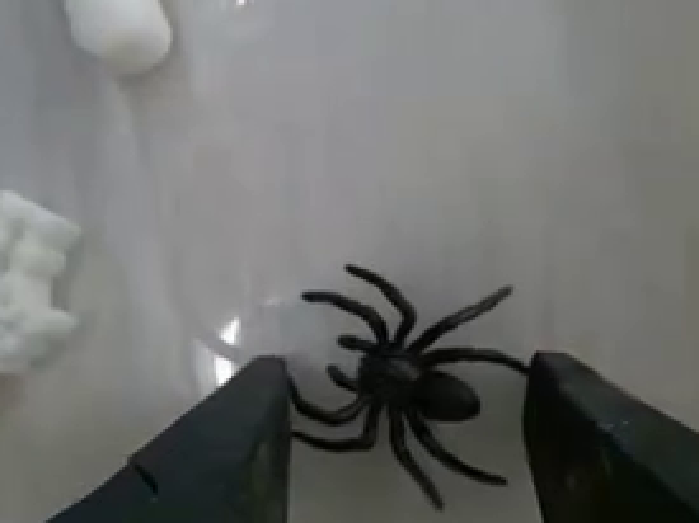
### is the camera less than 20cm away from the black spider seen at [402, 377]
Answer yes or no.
Yes.

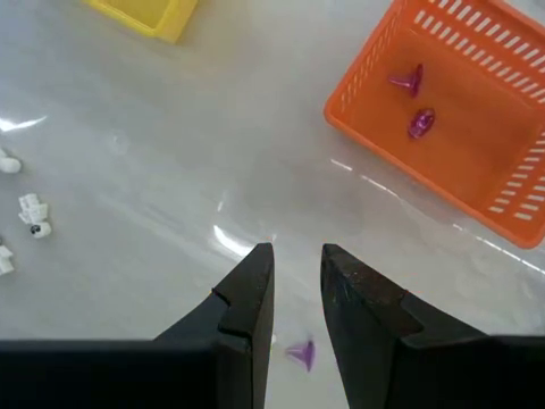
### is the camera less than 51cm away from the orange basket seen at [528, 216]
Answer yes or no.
Yes.

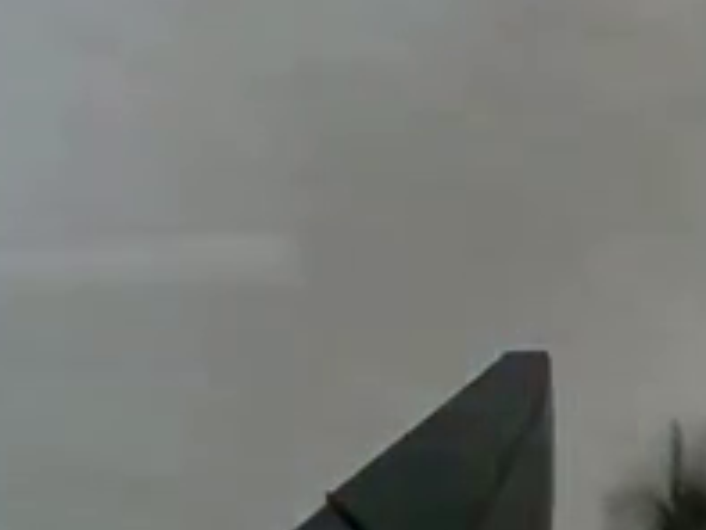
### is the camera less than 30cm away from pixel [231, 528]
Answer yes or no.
Yes.

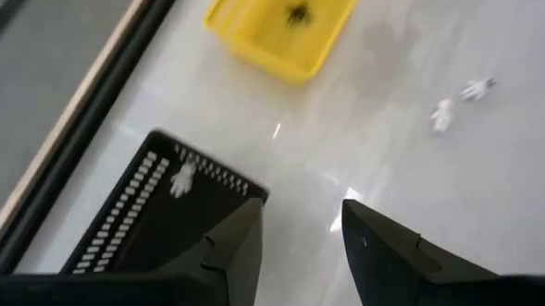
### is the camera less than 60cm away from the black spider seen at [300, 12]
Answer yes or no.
Yes.

